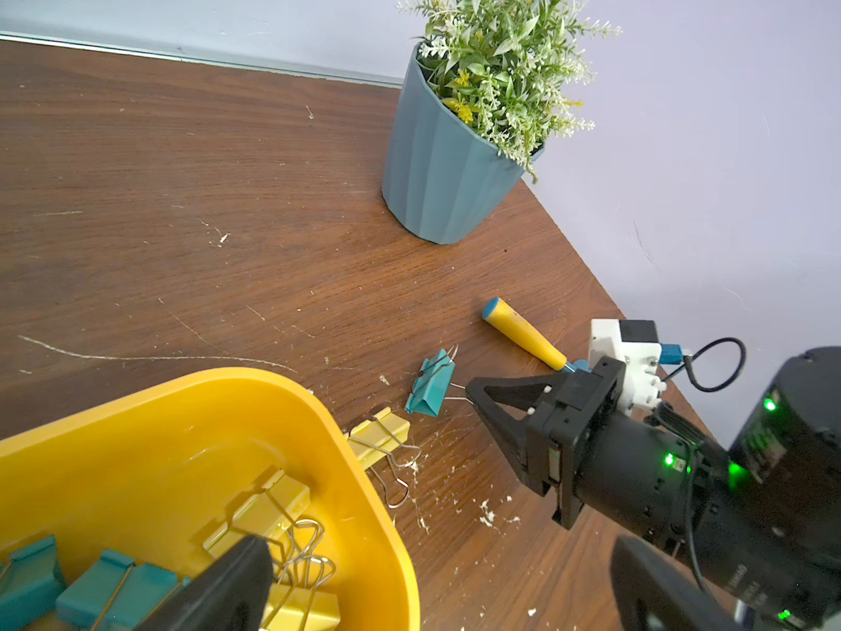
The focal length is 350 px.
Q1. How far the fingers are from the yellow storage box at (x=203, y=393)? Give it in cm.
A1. 13.6 centimeters in a straight line.

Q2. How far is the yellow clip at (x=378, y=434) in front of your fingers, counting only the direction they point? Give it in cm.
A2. Around 13.2 centimeters forward.

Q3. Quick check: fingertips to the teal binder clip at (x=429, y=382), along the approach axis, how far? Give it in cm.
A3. Still 18.1 centimeters.

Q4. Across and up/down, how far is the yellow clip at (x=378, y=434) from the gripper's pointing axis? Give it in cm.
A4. The in-plane displacement from the gripper axis to the yellow clip at (x=378, y=434) amounts to 4.0 centimeters left and 7.7 centimeters down.

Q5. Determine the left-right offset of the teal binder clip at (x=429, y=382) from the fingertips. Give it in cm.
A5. Roughly 0.5 centimeters left for the teal binder clip at (x=429, y=382).

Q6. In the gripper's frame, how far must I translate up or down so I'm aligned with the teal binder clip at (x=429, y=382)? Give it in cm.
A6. The gripper's vertical error to the teal binder clip at (x=429, y=382), expressed in its own frame, is 6.9 centimeters down.

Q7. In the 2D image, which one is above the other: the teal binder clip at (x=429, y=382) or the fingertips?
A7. In the 2D image, the teal binder clip at (x=429, y=382) is above the fingertips.

